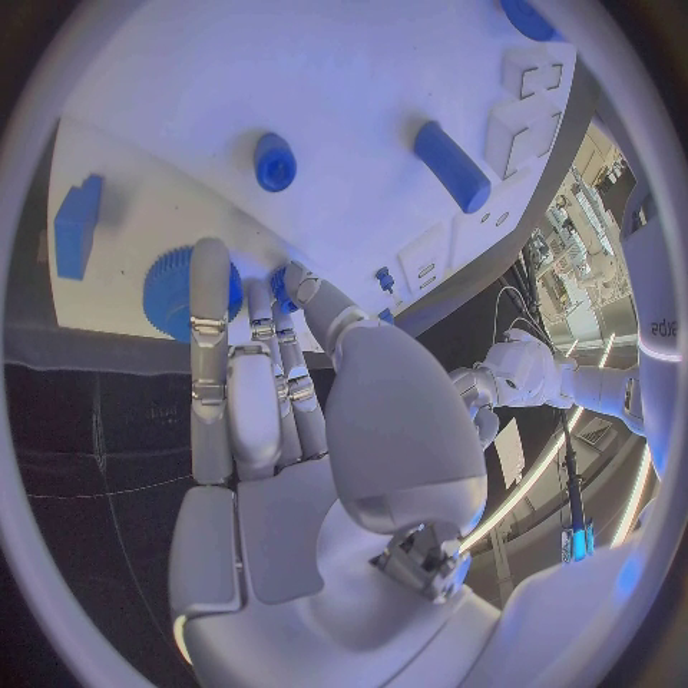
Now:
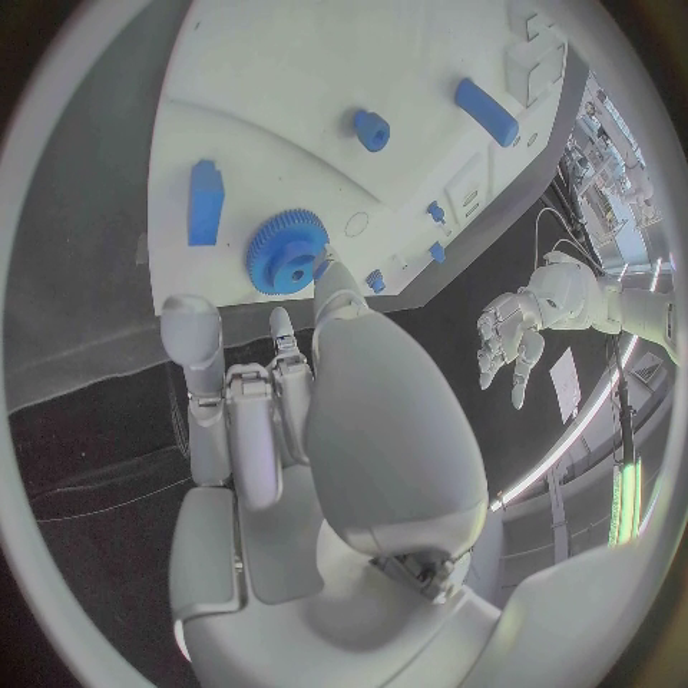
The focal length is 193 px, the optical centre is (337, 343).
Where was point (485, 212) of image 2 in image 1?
[441, 287]
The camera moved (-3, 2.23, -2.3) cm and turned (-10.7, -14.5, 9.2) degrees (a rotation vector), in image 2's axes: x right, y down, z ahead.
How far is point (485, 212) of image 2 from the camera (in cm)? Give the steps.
Same point in image 1: (441, 287)
Lens distortion: too large to triangulate
Estimated depth ≈ 26.9 cm
